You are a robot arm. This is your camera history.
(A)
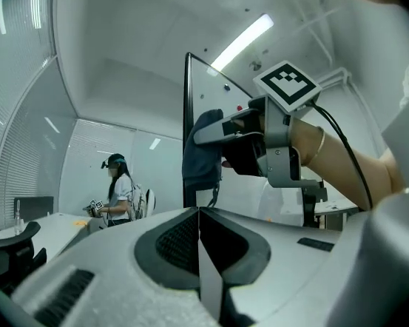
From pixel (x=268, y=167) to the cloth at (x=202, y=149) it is 4 in.
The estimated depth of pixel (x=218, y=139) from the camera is 6 in.
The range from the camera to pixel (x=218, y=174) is 7 in.
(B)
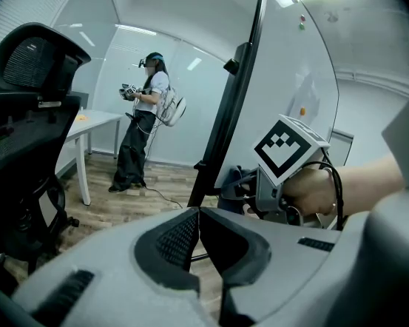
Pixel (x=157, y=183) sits 60 in from the camera.
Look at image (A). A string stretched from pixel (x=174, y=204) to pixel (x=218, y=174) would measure 88 in.
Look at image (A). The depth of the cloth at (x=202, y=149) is 7 in.
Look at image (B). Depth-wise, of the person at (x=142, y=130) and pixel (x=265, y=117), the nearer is pixel (x=265, y=117).
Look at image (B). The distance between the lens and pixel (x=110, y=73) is 43 in.
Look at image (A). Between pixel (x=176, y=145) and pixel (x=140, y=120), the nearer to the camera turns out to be pixel (x=140, y=120).
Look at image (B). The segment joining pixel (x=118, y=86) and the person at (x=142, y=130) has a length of 47 in.
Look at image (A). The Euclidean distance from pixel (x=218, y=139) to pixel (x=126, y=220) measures 49 in.
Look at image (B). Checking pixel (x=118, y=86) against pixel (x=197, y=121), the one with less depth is pixel (x=118, y=86).
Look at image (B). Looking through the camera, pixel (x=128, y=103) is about 57 in away.
